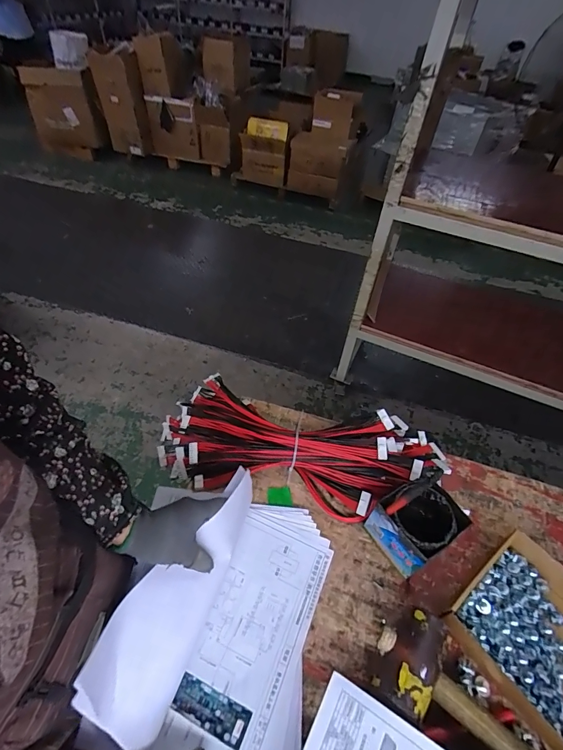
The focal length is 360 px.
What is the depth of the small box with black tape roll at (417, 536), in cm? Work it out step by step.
Endpoints: (381, 550), (449, 495)
Physical span ≈ 12.9 cm
Apparent span = √((449 − 381)² + (550 − 495)²) = 87 px
Distance from the camera = focal length × physical span ÷ apparent span = 360 × 12.9 ÷ 87 = 53.4 cm
